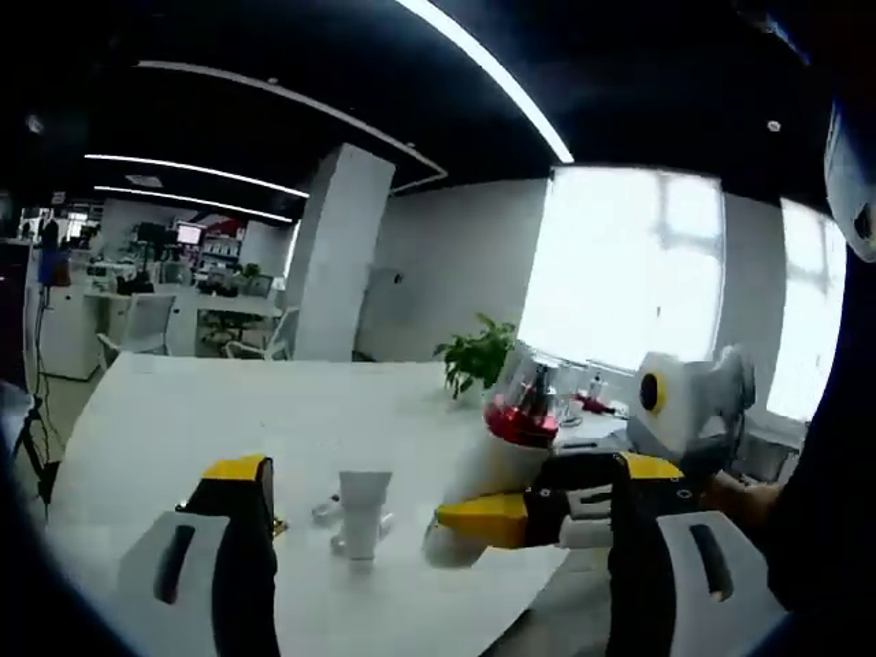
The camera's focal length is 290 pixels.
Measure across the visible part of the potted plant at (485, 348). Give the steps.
Actual size ~ 35.3 cm
Endpoints: (446, 379), (514, 327)
Apparent size = sqrt((514 - 446)**2 + (379 - 327)**2) = 86 px
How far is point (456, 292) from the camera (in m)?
3.17
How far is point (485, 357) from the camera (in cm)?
103.7
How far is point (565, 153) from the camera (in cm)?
200.0
